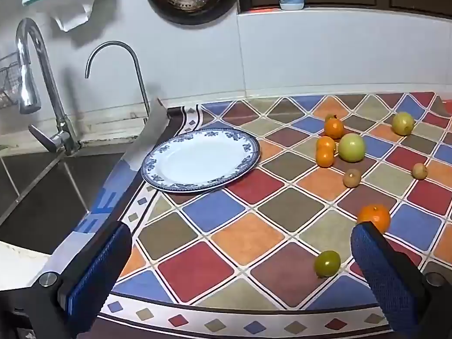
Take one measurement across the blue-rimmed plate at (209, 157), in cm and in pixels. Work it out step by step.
Physical size: about 20.8 cm
Opposite edges: (144, 177), (258, 143)
Size in pixels = sqrt((258 - 144)^2 + (177 - 143)^2) = 119 px
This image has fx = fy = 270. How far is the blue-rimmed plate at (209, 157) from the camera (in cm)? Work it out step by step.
Distance = focal length * physical size / size in pixels = 270 * 20.8 / 119 = 47.2 cm
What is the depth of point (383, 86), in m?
0.593
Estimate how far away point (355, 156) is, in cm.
40.5
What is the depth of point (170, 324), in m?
0.207
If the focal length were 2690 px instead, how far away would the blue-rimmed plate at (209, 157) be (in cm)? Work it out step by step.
Distance = focal length * physical size / size in pixels = 2690 * 20.8 / 119 = 470.2 cm
